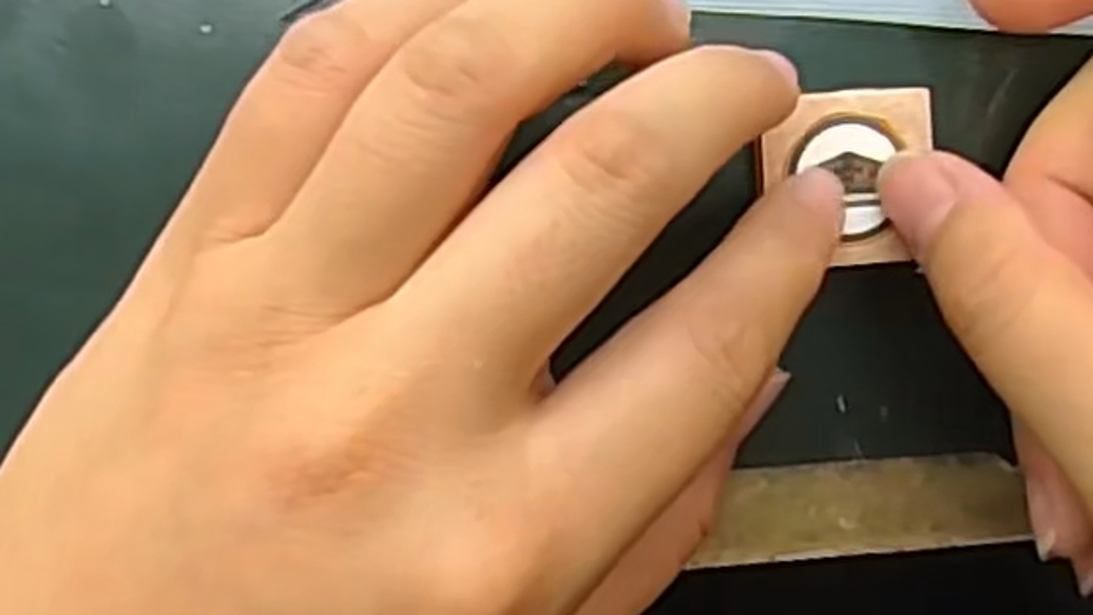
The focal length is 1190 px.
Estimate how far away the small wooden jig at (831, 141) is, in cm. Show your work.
Endpoints: (845, 89), (845, 267)
Actual span ~ 3.0 cm
Span in the image = 267 - 89 = 178 px
Distance from the camera = focal length * actual span / span in the image = 1190 * 3.0 / 178 = 20.1 cm
